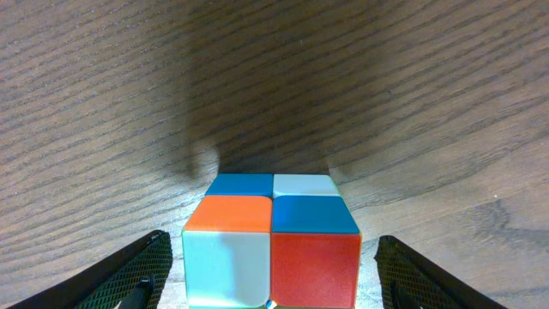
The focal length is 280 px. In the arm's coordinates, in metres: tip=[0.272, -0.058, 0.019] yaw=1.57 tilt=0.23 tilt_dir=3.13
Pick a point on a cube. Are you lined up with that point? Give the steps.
Cube: pixel (270, 245)
Going straight down, the gripper lands at: (271, 255)
Gap right in the image: about 0.000 m
Gap up in the image: about 0.014 m
Image right, in the arm's axes = (cos(yaw), sin(yaw)) = (cos(1.57), sin(1.57)) = (0.001, 1.000)
Image up, in the arm's axes = (-sin(yaw), cos(yaw)) = (-1.000, 0.001)
Move = gap right * image right + gap up * image up = 0.000 * (0.001, 1.000) + 0.014 * (-1.000, 0.001) = (-0.014, 0.000) m
Target = tip + move = (0.272, -0.058) + (-0.014, 0.000) = (0.258, -0.058) m
Length of the move = sqrt((-0.014)^2 + 0.000^2) = 0.014 m
Lined up (within 0.02 m)? 0.014 < 0.02, so yes
